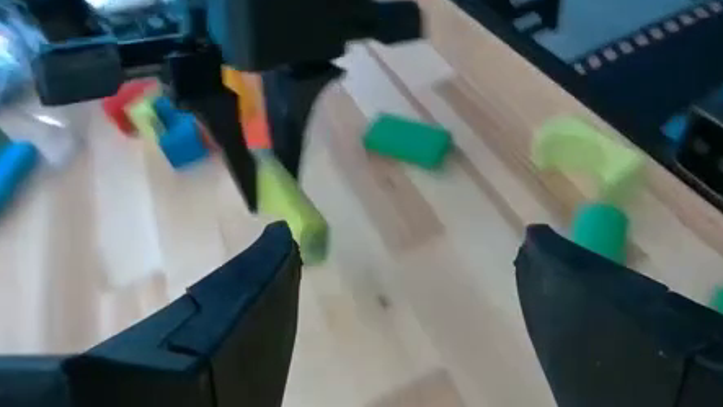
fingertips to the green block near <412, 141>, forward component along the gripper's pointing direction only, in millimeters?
258
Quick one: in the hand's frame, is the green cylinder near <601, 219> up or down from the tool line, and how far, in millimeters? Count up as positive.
-71
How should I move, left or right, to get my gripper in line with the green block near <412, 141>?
right
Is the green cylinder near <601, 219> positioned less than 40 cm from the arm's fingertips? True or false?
true
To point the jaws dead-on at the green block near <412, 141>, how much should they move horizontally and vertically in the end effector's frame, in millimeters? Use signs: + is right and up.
[27, -59]
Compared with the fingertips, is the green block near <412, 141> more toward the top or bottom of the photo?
top
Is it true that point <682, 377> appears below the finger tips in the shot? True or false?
true
